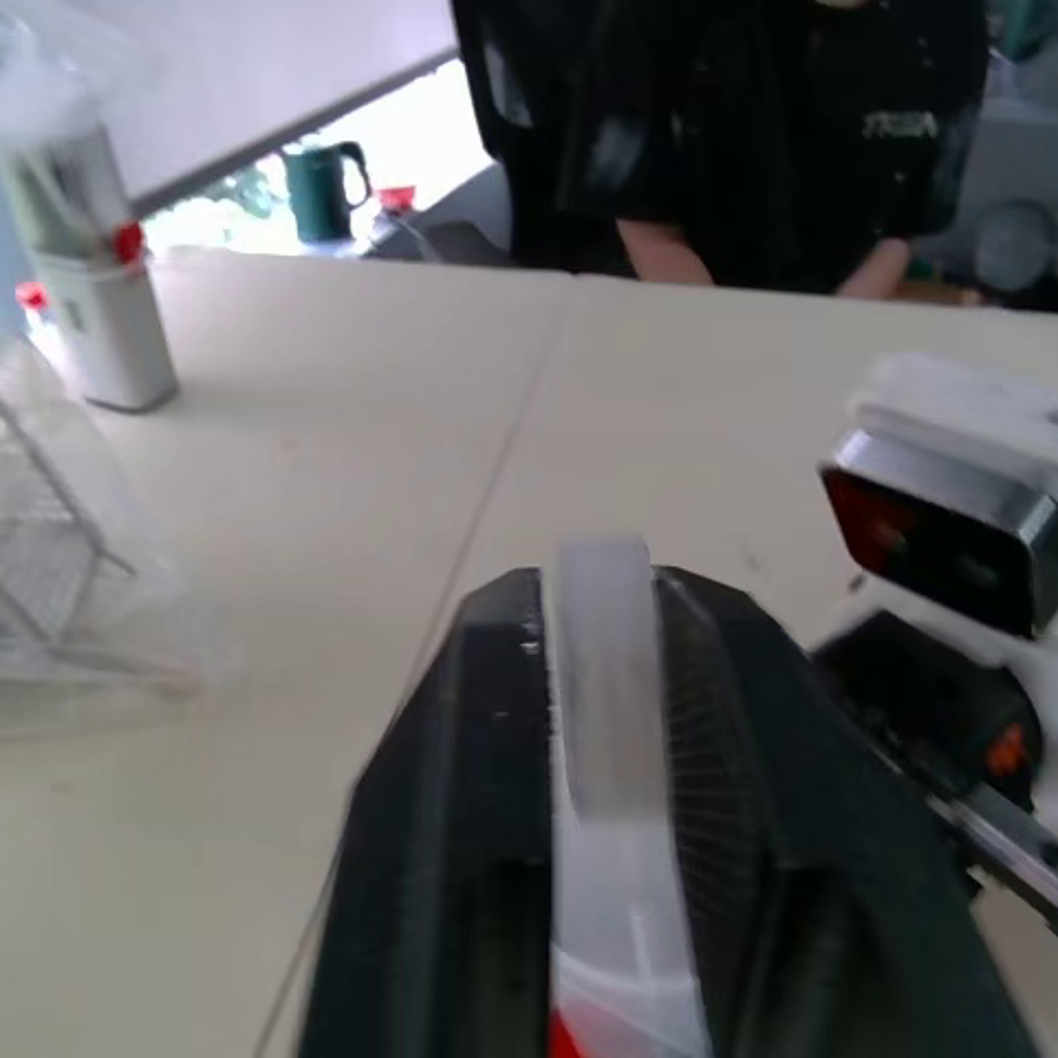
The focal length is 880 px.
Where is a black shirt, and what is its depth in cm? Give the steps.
Position in the image: (796, 131)
Edges: (569, 145), (966, 145)
Apparent size = 966 − 569 = 397 px
Actual size ≈ 45.4 cm
Distance from the camera = focal length × actual size / apparent size = 880 × 45.4 / 397 = 100.6 cm
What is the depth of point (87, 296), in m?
0.515
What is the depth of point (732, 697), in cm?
7.1
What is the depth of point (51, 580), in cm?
36.4
